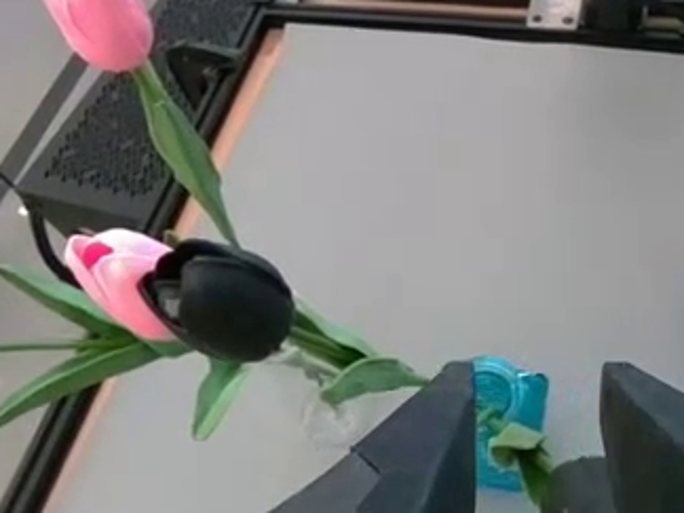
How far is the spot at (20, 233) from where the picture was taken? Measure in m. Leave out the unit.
1.910
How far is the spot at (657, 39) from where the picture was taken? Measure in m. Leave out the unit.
0.624
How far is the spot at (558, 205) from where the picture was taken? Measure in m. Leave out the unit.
0.565
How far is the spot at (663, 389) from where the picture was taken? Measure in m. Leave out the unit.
0.086
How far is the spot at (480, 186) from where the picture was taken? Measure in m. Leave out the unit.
0.595
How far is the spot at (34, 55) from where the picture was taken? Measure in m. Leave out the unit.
2.303
